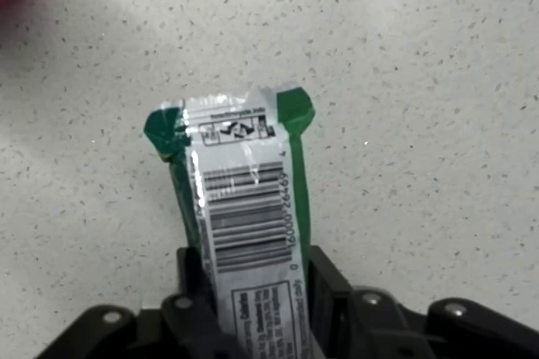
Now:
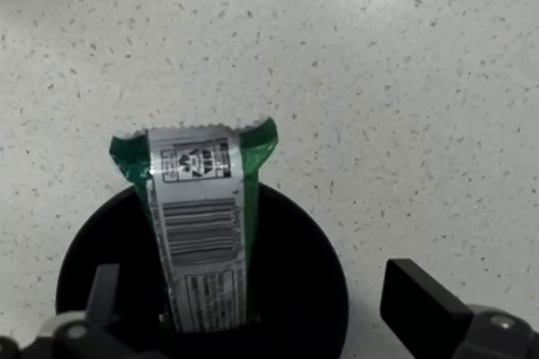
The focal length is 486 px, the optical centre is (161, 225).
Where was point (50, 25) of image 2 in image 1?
[68, 165]
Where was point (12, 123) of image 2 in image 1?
[27, 235]
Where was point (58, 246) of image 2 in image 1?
[53, 335]
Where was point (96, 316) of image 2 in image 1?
on the gripper
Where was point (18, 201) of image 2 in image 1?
[24, 296]
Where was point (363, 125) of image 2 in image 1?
hidden
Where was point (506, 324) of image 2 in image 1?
on the gripper
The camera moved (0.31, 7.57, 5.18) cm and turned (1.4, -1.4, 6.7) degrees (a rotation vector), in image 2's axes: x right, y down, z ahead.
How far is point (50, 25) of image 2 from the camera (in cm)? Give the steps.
Match in image 1: (68, 165)
Lens distortion: small
With the camera's turn undone = (68, 165) rotated by (-1.4, 1.4, -6.7) degrees = (75, 188)
Shift in y = 188 - 25 = 163 px
Pixels from centre = 188 - 225 = -37 px
Depth = (focal length * move down - pixels from centre * move ahead) / shift = (486 * 7.57 - (-37) * 5.18) / 163 = (3679.02 - (-191.66)) / 163 = 3870.68 / 163 = 23.7 cm
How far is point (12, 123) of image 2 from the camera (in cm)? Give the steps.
Match in image 1: (27, 235)
Lens distortion: small
With the camera's turn undone = (27, 235) rotated by (-1.4, 1.4, -6.7) degrees = (42, 262)
Shift in y = 262 - 123 = 139 px
Pixels from centre = 262 - 225 = 37 px
Depth = (focal length * move down - pixels from centre * move ahead) / shift = (486 * 7.57 - 37 * 5.18) / 139 = (3679.02 - 191.66) / 139 = 3487.36 / 139 = 25.1 cm
